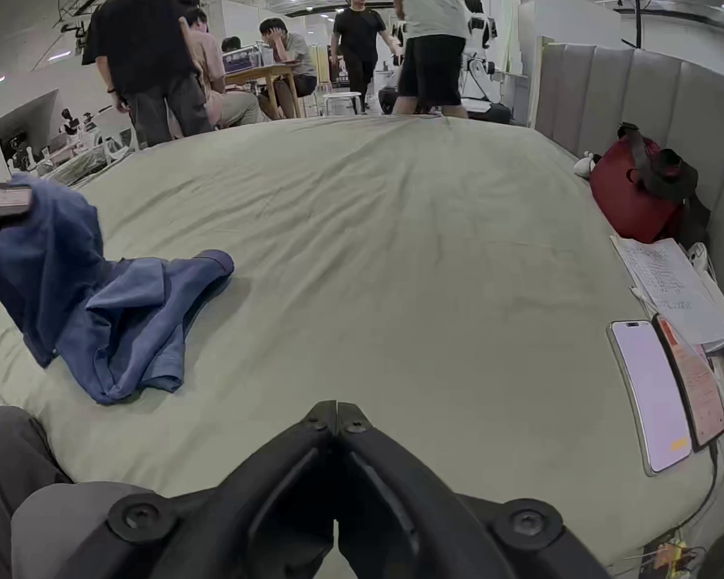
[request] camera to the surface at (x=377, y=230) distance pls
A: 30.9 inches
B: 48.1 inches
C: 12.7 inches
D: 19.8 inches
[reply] C
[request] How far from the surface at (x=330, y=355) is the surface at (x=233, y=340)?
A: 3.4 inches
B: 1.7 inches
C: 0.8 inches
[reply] A
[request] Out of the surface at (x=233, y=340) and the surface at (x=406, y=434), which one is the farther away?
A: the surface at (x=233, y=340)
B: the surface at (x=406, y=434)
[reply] A
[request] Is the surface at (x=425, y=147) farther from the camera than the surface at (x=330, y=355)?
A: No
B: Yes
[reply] B
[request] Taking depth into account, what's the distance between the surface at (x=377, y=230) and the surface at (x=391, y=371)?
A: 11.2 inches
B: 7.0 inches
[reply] B
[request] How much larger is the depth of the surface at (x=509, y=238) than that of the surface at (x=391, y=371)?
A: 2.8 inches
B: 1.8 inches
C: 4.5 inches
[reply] C
